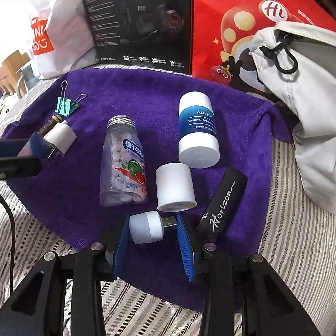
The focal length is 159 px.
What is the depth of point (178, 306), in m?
0.10
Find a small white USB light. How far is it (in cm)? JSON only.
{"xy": [146, 227], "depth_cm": 10.5}
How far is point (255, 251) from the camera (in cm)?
8.0
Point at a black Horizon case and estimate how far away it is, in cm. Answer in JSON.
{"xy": [224, 201], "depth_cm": 11.7}
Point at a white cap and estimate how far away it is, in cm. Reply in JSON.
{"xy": [174, 187], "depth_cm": 11.0}
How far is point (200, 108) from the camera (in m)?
0.13
